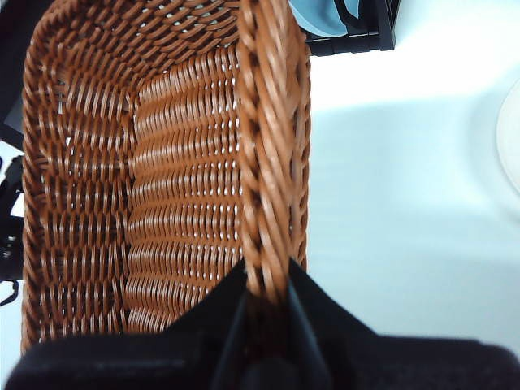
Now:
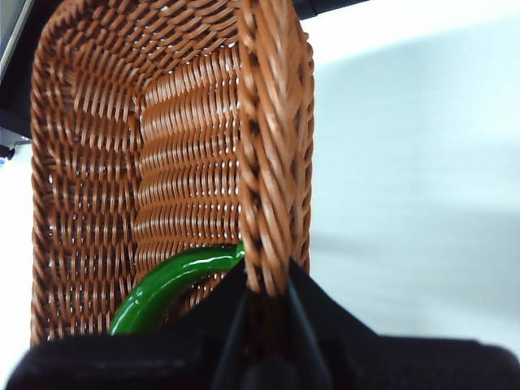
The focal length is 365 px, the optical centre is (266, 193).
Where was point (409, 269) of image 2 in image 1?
[323, 256]
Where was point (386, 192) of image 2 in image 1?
[312, 198]
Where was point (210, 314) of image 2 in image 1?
on the gripper
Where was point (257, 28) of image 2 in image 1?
moved
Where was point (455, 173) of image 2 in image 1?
[361, 187]
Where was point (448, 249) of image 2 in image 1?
[352, 241]
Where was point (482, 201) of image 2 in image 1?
[377, 208]
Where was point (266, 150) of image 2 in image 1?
moved
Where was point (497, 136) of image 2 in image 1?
[391, 164]
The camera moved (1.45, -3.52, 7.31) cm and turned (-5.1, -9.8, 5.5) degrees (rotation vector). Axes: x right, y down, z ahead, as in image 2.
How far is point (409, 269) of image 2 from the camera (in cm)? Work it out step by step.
Match in image 1: (323, 256)
Lens distortion: small
With the camera's turn undone = (323, 256) rotated by (5.1, 9.8, -5.5) degrees = (393, 216)
Disparity in y = 216 - 269 = -53 px
Pixels from centre = 216 - 193 = 23 px
Depth = (focal length · move down - pixels from centre · move ahead) / disparity = (365 · (-3.52) - 23 · 7.31) / (-53) = (-1284.8 - 168.13) / (-53) = -1452.93 / (-53) = 27.4 cm
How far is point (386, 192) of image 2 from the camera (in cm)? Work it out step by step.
Match in image 1: (312, 198)
Lens distortion: small
With the camera's turn undone = (312, 198) rotated by (5.1, 9.8, -5.5) degrees = (376, 157)
Disparity in y = 157 - 192 = -35 px
Pixels from centre = 157 - 193 = -36 px
Depth = (focal length · move down - pixels from centre · move ahead) / disparity = (365 · (-3.52) - (-36) · 7.31) / (-35) = (-1284.8 - (-263.16)) / (-35) = -1021.64 / (-35) = 29.2 cm
